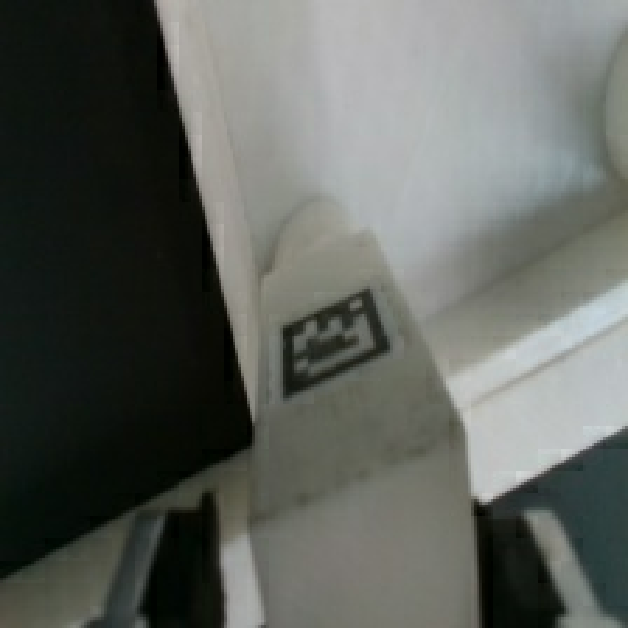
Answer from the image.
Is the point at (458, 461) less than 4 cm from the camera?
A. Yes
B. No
B. No

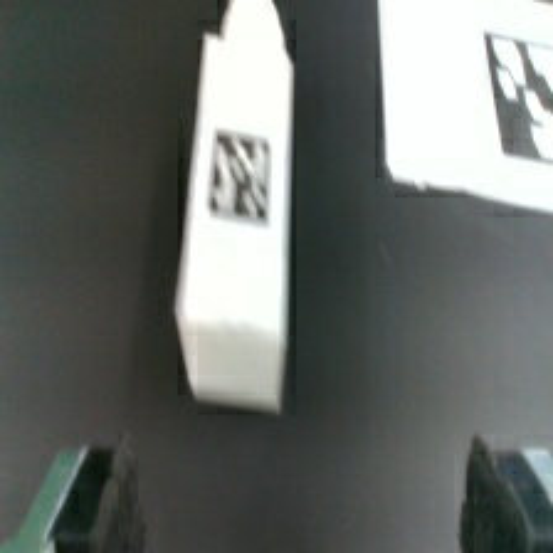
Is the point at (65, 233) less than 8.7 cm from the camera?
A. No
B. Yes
A. No

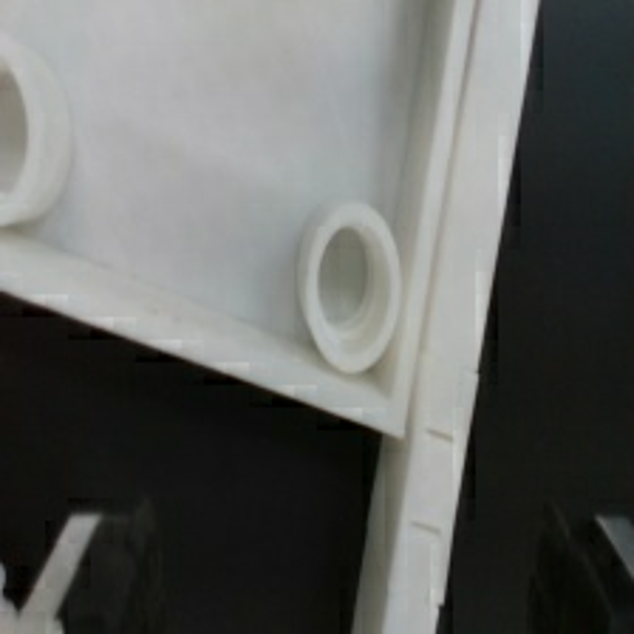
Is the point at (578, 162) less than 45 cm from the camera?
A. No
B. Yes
B. Yes

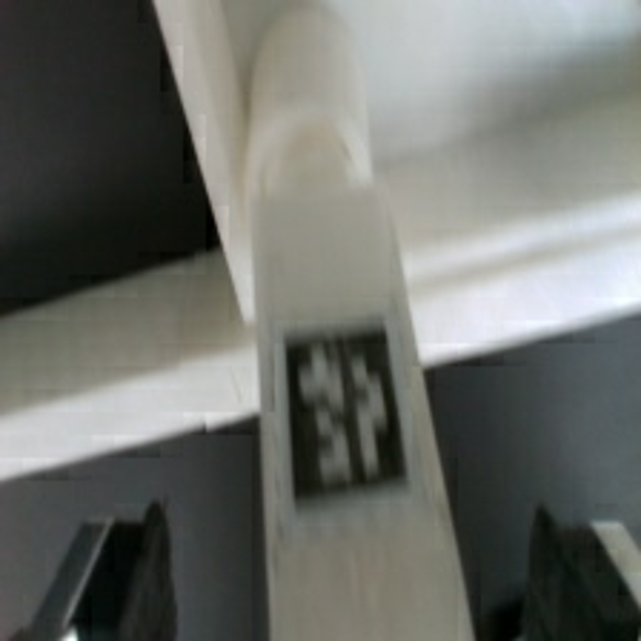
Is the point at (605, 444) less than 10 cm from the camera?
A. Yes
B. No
B. No

